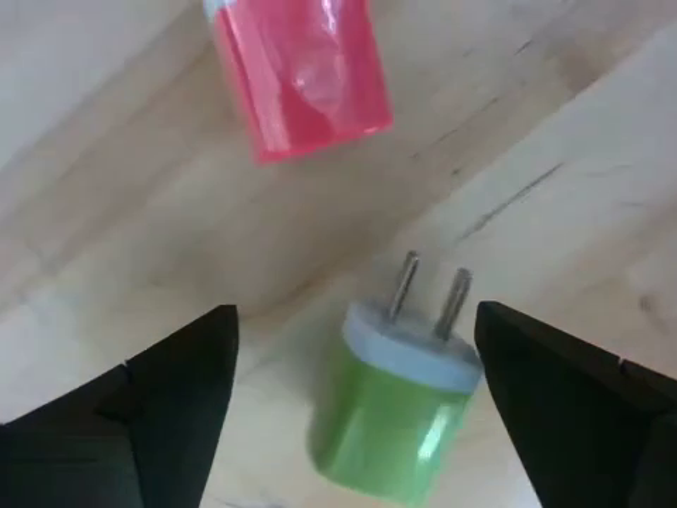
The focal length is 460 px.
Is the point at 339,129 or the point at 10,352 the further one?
the point at 10,352

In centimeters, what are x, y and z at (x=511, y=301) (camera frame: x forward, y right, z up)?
(12.7, 4.7, -1.3)

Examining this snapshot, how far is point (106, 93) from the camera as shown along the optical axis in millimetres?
107

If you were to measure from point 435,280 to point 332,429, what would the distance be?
0.156 ft

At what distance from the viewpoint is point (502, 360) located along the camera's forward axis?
95 millimetres

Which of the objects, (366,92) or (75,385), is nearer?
(366,92)

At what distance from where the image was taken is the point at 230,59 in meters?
0.088

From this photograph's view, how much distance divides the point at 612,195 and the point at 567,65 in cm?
3.6

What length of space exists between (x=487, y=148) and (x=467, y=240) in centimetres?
2.4

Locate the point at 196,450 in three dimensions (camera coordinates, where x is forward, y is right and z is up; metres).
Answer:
(0.081, -0.025, -0.035)

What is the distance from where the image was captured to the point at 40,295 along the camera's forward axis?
115 millimetres

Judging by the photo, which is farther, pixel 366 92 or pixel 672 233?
pixel 672 233

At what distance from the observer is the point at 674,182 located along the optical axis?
12.6 cm

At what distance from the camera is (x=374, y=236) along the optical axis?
120 mm

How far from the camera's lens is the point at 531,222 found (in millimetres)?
124

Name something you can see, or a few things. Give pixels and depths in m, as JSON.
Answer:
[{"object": "pink charger", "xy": [298, 78], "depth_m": 0.083}, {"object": "green charger", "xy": [397, 402], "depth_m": 0.097}]

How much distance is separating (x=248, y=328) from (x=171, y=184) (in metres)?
0.042

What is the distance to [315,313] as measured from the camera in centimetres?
12.2
